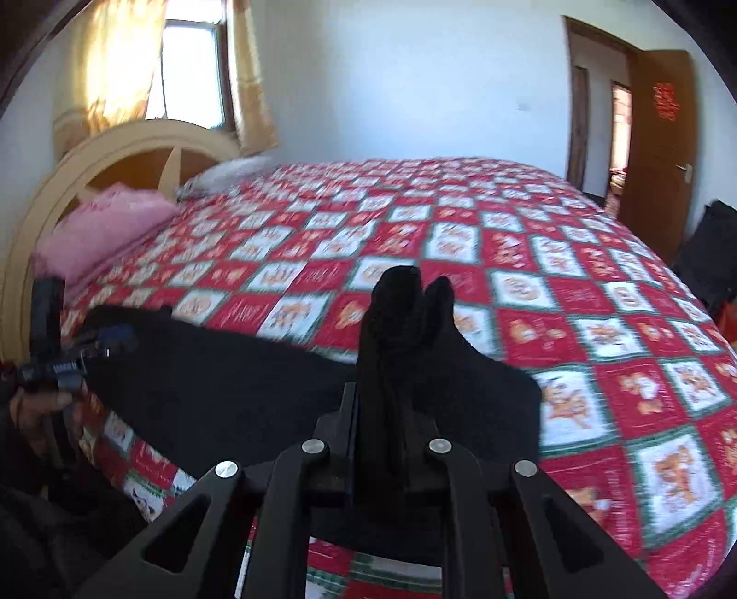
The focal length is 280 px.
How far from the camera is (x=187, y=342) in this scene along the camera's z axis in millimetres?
260

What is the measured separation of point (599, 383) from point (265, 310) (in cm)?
38.6

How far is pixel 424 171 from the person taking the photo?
98.0cm

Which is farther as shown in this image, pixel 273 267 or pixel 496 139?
pixel 496 139

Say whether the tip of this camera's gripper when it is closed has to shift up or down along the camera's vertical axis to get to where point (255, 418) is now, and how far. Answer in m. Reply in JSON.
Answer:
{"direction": "down", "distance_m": 0.038}

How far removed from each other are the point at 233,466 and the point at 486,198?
0.754 metres

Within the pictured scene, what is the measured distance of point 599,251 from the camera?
1.370 feet

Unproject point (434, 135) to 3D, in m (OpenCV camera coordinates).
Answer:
(0.510, -1.466, 1.905)

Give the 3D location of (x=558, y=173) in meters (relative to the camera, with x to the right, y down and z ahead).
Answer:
(1.584, -1.219, 1.779)

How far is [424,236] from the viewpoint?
1.554 feet

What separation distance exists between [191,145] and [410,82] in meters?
1.671

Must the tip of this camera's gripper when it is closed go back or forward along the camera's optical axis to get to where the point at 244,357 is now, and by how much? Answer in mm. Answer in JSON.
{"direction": "forward", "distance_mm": 115}

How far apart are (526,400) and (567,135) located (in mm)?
2547

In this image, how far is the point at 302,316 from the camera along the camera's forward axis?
0.328 metres

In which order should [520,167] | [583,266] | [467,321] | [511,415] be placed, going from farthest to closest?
[520,167]
[583,266]
[467,321]
[511,415]

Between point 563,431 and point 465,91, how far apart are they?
94.87 inches

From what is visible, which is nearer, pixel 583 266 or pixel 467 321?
pixel 467 321

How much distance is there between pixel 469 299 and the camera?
1.072 ft

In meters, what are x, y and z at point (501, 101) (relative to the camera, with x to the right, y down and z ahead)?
(1.026, -1.693, 1.565)

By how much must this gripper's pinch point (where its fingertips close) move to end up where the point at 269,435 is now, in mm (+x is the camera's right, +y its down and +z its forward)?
(-72, 46, 47)

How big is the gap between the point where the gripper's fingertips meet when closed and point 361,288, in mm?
241

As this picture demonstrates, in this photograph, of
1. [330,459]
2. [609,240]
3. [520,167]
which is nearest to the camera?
[330,459]

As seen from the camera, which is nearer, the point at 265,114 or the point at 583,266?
the point at 583,266

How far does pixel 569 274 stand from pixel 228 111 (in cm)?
221.9

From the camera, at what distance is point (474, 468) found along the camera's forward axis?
64mm

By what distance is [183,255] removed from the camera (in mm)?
539

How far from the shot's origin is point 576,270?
37.2cm
